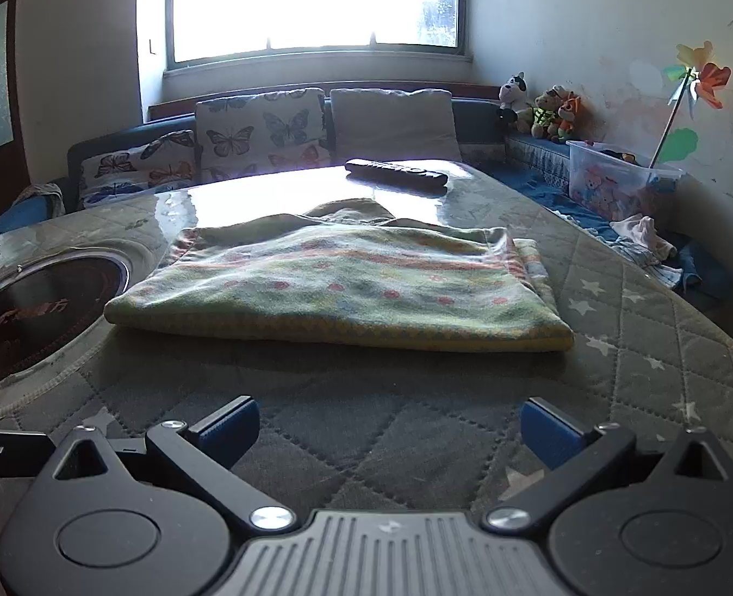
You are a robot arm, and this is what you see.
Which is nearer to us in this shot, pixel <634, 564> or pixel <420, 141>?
pixel <634, 564>

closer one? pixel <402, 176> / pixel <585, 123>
pixel <402, 176>

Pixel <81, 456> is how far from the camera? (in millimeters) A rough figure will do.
70 mm

